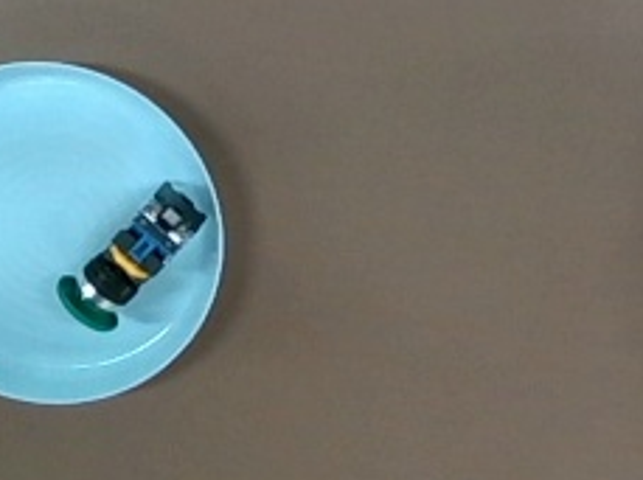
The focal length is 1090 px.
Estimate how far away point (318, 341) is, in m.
0.600
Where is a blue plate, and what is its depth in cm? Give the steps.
Position in the image: (15, 172)
Edge pixels: (47, 63), (47, 402)
Apparent size = 402 - 63 = 339 px
True size: about 18.4 cm
Depth = focal length * true size / apparent size = 1090 * 18.4 / 339 = 59.2 cm
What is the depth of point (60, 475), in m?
0.612
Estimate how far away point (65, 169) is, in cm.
58.0
